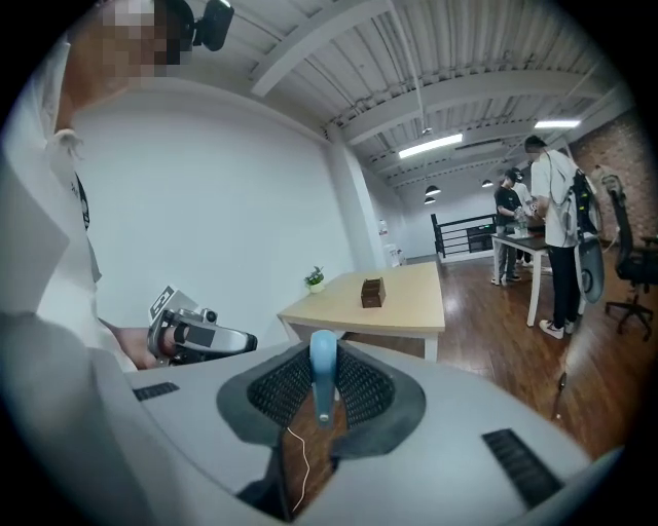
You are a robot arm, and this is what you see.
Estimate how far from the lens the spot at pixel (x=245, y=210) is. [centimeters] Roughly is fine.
97cm
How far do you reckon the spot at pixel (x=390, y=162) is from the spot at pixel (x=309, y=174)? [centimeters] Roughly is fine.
272cm
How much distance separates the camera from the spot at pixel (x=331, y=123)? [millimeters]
1808mm
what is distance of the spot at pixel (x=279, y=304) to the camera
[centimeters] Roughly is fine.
109cm
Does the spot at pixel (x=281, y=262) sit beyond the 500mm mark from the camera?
Yes
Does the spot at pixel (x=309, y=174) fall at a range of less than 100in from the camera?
Yes
